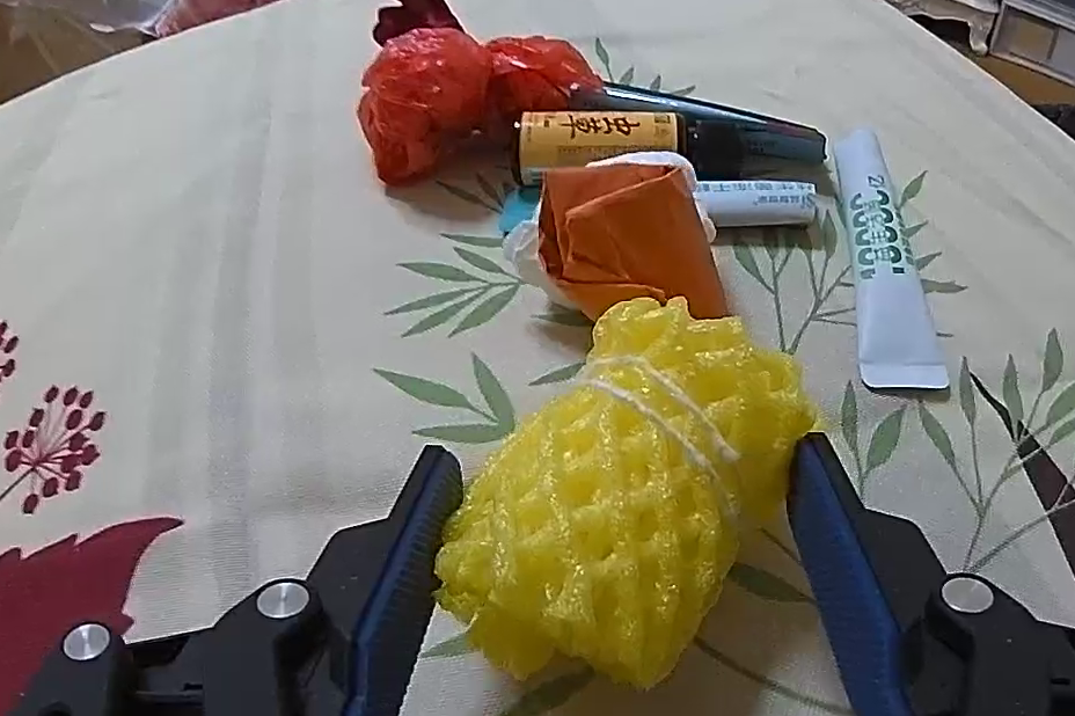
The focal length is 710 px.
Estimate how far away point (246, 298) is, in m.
0.192
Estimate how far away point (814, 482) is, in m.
0.102
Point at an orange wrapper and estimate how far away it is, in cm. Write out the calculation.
Location: (631, 235)
Opposite edges: (539, 241), (708, 241)
Size in pixels = 708 - 539 = 169 px
True size: about 3.7 cm
Distance from the camera = focal length * true size / size in pixels = 710 * 3.7 / 169 = 15.5 cm
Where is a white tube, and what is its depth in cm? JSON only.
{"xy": [885, 257], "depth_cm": 18.9}
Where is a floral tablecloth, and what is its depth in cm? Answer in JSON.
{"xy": [93, 245], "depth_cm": 21.0}
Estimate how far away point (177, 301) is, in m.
0.190
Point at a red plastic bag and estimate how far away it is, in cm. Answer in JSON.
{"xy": [440, 95], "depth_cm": 20.6}
